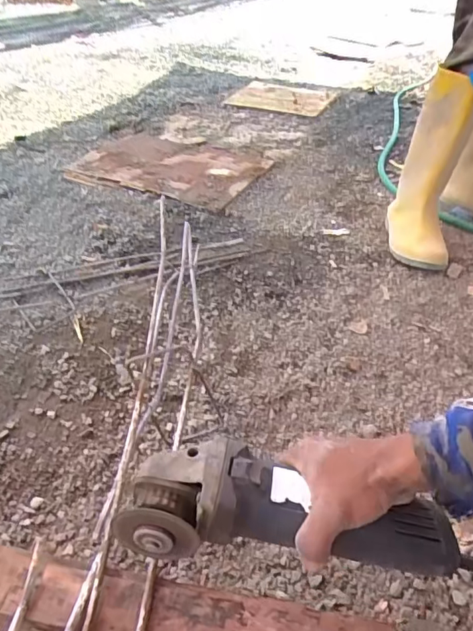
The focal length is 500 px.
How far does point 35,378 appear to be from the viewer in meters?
0.695

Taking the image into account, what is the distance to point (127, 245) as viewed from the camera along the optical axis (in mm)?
995

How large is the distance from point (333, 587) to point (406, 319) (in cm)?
50.9

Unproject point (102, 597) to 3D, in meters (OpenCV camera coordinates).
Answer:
(-0.104, 0.218, 0.385)

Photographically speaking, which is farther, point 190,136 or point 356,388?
point 190,136

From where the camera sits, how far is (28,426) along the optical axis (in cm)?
63.4

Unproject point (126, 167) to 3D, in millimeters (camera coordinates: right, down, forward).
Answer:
(-275, -372, 1247)

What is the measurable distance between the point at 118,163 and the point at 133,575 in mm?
1074

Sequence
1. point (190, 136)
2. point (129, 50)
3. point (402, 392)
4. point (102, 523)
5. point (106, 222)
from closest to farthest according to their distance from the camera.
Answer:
1. point (102, 523)
2. point (402, 392)
3. point (106, 222)
4. point (190, 136)
5. point (129, 50)

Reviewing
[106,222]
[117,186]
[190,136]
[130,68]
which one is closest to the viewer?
[106,222]

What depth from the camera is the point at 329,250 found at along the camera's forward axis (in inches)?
41.97

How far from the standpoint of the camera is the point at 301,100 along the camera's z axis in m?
1.926

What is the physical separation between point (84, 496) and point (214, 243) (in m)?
0.586

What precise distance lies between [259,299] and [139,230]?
32.1 cm

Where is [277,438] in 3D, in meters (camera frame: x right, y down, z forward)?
(0.053, 0.162, 0.656)

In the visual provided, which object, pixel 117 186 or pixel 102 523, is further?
pixel 117 186

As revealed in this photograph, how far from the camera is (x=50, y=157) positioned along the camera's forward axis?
4.339 ft

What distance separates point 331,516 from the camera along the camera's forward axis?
1.201 feet

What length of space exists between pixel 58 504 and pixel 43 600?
0.176m

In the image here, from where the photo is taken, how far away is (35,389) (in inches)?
26.77

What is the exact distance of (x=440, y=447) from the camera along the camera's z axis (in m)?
0.360

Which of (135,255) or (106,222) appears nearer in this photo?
(135,255)

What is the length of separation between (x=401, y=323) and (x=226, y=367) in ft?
1.103
